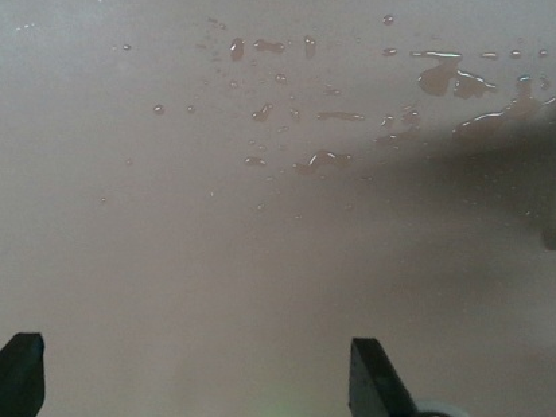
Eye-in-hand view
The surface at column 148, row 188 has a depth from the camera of 628 millimeters.
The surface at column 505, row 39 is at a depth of 612 millimeters.
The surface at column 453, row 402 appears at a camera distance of 762 millimeters.
